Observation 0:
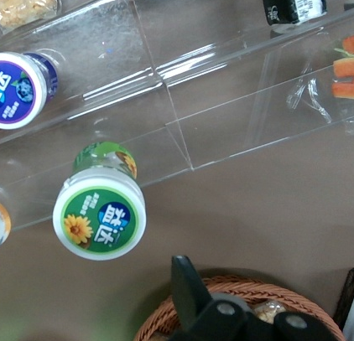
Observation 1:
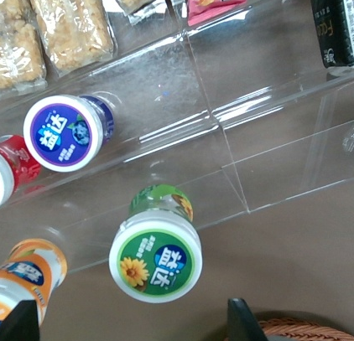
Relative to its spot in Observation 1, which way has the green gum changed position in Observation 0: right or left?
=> Left.
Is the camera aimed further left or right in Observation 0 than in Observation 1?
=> Right.
